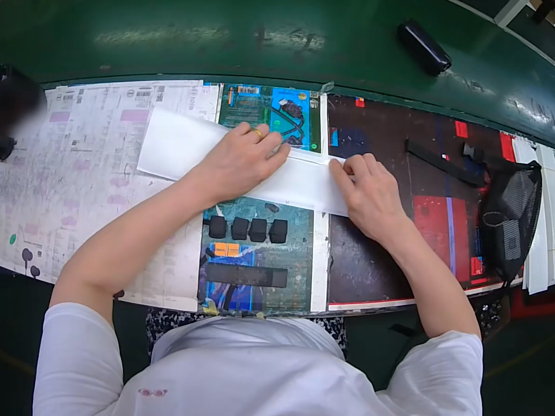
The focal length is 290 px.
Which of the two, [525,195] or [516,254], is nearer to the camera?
[516,254]

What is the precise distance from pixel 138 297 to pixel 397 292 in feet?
1.363

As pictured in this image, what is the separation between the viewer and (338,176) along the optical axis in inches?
16.91

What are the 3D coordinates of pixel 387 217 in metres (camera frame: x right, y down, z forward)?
(0.158, 0.015, 0.388)

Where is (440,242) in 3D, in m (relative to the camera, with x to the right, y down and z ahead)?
(0.297, 0.068, 0.458)

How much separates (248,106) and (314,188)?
0.591 ft

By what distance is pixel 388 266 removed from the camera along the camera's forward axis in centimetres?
44.1

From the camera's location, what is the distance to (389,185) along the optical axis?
1.290 feet

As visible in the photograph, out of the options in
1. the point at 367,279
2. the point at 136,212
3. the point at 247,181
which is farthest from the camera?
the point at 367,279

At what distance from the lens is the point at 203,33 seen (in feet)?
1.636

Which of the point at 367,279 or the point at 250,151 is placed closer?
the point at 250,151

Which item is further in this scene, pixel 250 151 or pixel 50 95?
pixel 50 95

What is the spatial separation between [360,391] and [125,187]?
0.441 metres

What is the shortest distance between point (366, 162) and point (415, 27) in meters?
0.407

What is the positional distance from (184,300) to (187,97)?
33.7 centimetres

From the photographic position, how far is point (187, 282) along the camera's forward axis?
0.392 metres

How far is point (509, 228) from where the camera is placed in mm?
436

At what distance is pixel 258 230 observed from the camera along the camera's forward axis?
1.360ft

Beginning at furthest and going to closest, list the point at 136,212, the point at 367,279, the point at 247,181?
1. the point at 367,279
2. the point at 247,181
3. the point at 136,212

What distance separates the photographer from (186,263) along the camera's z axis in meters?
0.399

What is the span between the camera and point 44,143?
1.349 ft

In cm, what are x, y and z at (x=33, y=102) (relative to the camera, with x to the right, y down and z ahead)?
(-53.3, -21.8, 41.6)

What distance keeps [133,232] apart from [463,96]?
72.7cm
